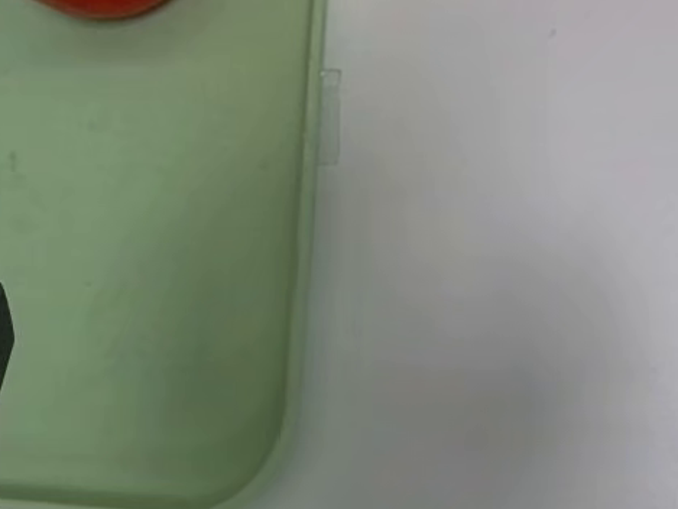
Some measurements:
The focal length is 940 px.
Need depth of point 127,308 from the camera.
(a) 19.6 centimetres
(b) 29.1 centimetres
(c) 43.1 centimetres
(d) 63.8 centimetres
(b)

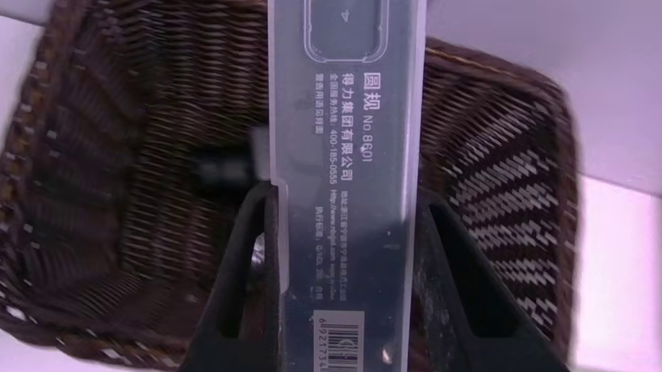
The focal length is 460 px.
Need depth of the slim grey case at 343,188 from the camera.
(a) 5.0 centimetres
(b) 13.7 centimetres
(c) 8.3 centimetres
(b)

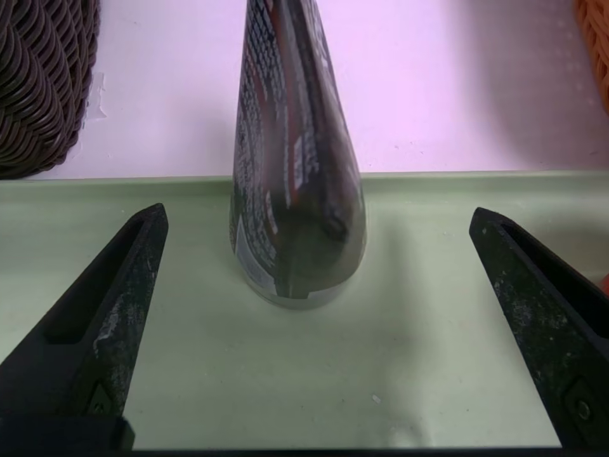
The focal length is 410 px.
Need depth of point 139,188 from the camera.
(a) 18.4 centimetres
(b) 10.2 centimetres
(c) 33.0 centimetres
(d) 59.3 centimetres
(a)

